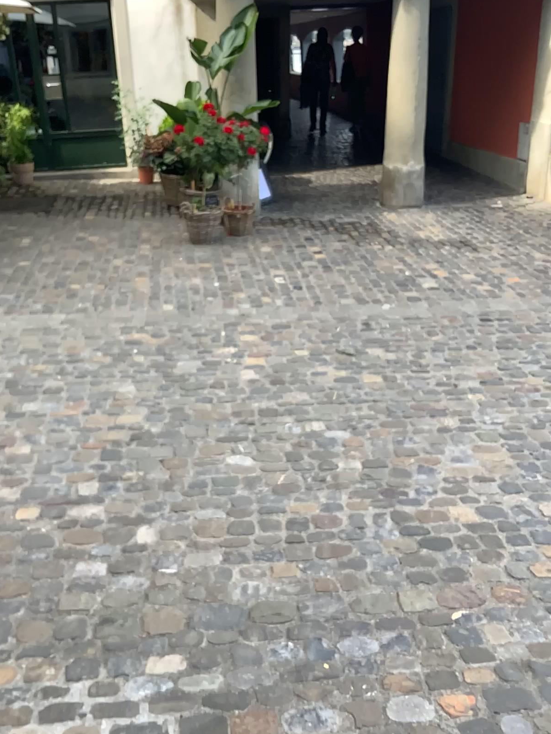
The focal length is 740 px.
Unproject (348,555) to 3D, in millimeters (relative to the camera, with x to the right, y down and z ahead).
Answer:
(239, 614, 2432)

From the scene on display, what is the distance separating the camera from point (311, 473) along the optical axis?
2.92 meters

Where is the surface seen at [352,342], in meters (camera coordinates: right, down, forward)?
(0.44, -0.14, 4.25)

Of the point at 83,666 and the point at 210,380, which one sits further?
the point at 210,380

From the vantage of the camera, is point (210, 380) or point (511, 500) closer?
point (511, 500)

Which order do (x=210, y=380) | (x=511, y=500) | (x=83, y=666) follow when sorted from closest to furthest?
(x=83, y=666), (x=511, y=500), (x=210, y=380)

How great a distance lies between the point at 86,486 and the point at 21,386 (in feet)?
3.40

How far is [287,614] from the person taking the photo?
2.17 metres

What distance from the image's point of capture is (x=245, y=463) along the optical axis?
2.98 meters

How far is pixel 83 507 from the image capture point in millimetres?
2641

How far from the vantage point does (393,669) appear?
198cm

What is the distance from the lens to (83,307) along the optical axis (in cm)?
475

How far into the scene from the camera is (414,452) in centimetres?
308

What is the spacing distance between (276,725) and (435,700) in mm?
406

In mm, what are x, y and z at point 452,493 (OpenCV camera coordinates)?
(657, 471, 2783)

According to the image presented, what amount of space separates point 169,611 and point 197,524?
44cm

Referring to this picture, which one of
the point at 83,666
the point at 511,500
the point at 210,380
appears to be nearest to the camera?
the point at 83,666

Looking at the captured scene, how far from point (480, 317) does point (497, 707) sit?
3114 mm

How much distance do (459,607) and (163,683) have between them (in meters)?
0.89

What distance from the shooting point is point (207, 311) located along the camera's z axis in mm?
4699

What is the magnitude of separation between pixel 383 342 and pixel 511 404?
94 cm

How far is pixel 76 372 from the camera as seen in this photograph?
3761 millimetres
